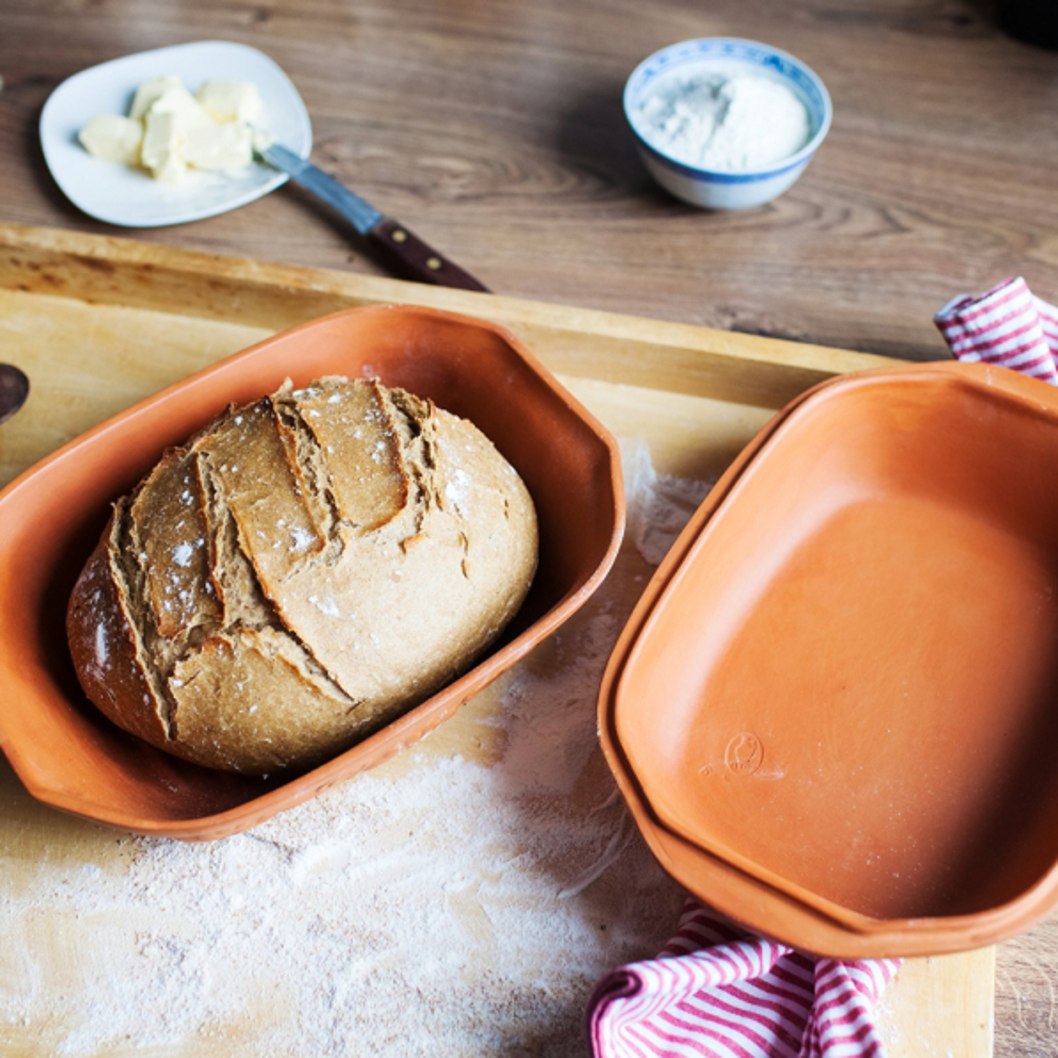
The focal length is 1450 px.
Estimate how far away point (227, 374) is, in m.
0.737
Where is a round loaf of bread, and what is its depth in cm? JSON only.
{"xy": [302, 575], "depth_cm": 65.8}
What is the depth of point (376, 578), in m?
0.662
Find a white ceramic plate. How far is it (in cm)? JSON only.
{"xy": [137, 186], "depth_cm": 90.8}
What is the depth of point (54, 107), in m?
0.932
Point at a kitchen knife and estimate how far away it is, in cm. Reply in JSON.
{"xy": [373, 225], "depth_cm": 87.5}
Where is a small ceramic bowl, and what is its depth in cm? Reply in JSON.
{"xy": [729, 64], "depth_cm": 91.2}
